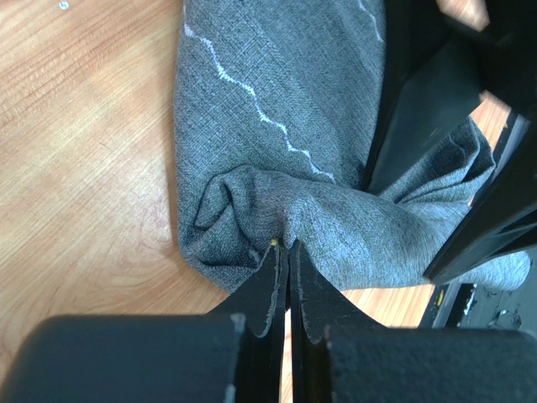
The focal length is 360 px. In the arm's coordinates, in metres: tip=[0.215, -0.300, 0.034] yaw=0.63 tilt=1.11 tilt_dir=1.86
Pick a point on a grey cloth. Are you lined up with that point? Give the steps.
Grey cloth: at (279, 68)
Where the gripper would land if lowered straight down: (257, 251)
Error right in the picture: about 0.002 m
Error up in the picture: about 0.086 m
Picture right, in the arm's axes = (cos(yaw), sin(yaw)) = (cos(0.63), sin(0.63)) = (0.808, 0.589)
Picture up, in the arm's axes = (-sin(yaw), cos(yaw)) = (-0.589, 0.808)
Move = error right * picture right + error up * picture up = 0.002 * (0.808, 0.589) + 0.086 * (-0.589, 0.808) = (-0.049, 0.071) m
Target = tip + move = (0.215, -0.300) + (-0.049, 0.071) = (0.166, -0.229) m
Distance to move = sqrt((-0.049)^2 + 0.071^2) = 0.086 m
Lined up (within 0.02 m)? 0.086 >= 0.02, so no
